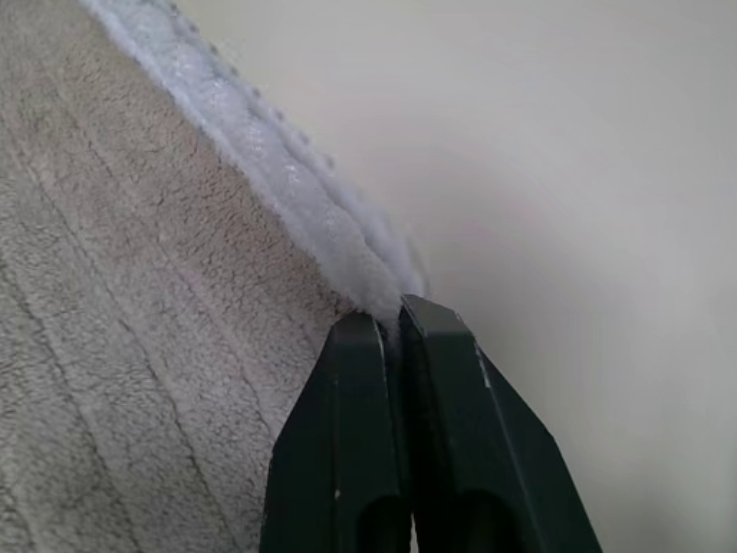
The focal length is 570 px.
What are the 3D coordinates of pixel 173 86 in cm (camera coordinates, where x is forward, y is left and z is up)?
(11.6, 4.1, 3.9)

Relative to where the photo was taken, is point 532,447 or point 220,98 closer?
point 532,447

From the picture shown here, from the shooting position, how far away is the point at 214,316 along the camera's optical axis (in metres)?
0.097

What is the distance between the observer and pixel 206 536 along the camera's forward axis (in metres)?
0.081

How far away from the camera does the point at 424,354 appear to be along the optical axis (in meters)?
0.072

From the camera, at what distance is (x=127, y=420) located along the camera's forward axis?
8.6cm

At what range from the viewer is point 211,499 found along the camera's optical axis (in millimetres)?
83

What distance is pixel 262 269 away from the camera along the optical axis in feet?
0.334

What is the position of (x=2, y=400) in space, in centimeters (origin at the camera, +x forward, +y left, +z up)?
(8.3, 5.7, -1.9)

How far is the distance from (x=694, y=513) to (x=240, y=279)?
0.112m

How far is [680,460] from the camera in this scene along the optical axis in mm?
134

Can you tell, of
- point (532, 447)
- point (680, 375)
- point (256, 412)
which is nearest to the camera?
point (532, 447)

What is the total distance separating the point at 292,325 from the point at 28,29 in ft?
0.288

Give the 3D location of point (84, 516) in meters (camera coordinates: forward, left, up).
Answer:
(0.078, 0.041, -0.035)

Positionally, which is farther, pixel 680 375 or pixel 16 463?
pixel 680 375

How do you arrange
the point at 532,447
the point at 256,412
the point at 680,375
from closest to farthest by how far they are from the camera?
the point at 532,447 < the point at 256,412 < the point at 680,375

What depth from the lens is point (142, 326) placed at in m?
0.094

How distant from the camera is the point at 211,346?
95mm

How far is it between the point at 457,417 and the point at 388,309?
0.025 m

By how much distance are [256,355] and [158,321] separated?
0.018 m

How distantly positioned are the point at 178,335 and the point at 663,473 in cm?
11.1

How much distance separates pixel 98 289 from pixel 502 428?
7.1 cm

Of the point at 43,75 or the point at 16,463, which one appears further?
the point at 43,75
